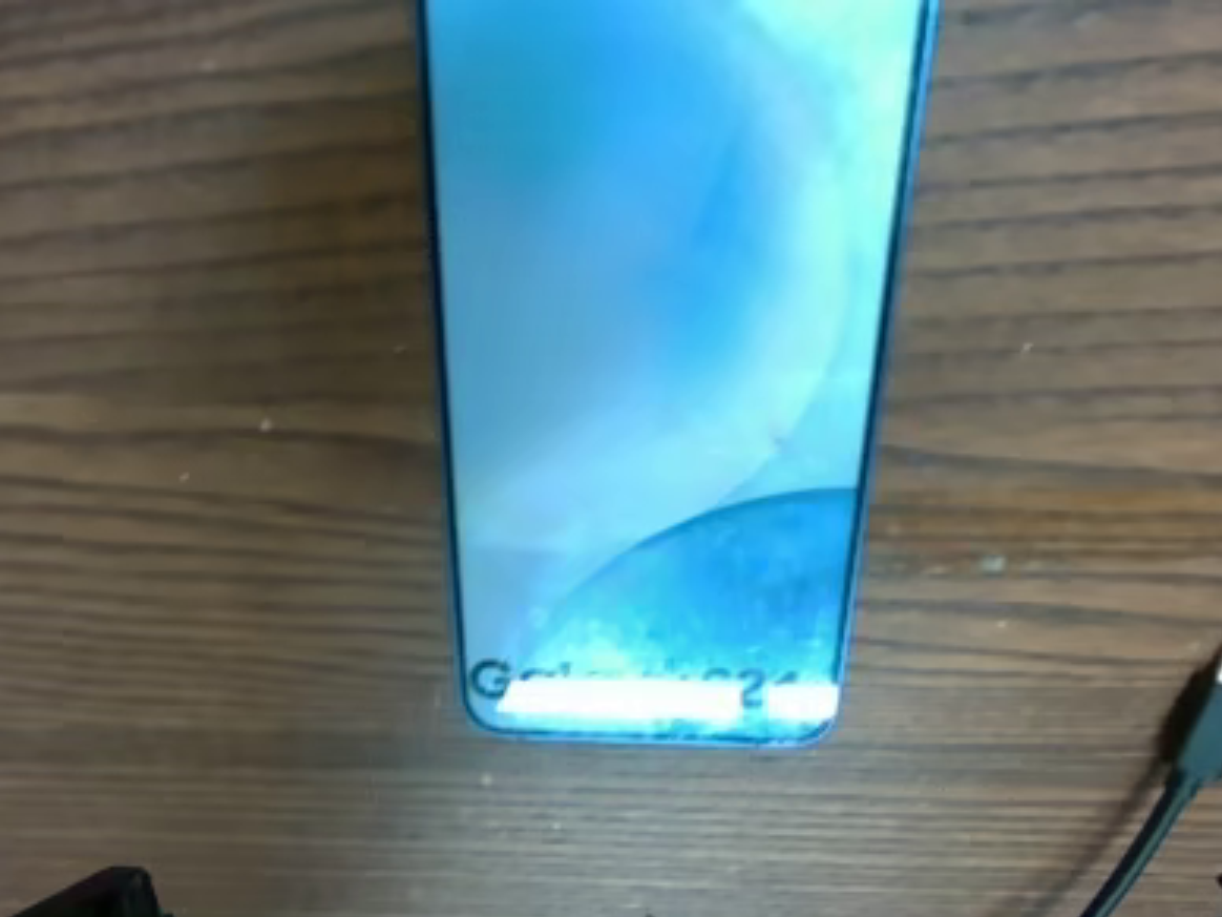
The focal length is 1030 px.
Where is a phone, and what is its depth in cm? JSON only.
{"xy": [678, 137], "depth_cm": 15.4}
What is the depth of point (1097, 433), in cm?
18.6
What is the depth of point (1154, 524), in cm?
19.5
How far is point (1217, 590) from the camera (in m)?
0.202
